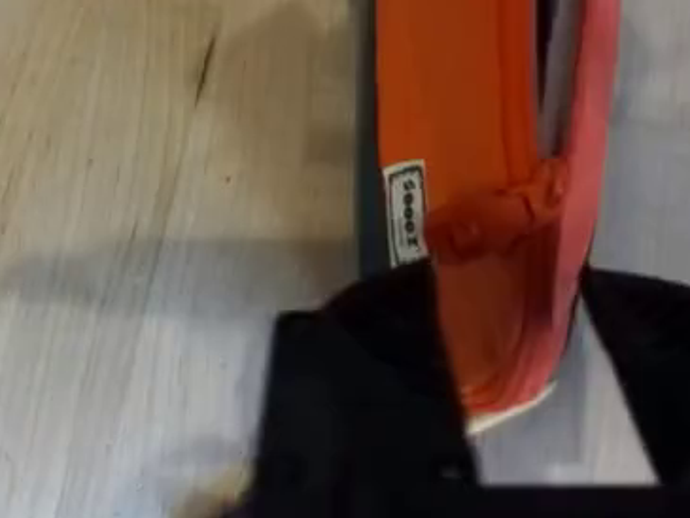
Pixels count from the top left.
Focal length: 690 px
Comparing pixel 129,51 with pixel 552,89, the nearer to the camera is pixel 552,89.
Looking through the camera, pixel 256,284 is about 10.4 inches away.
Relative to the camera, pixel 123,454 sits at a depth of 9.9 inches.
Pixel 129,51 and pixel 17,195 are 2.8 inches apart.
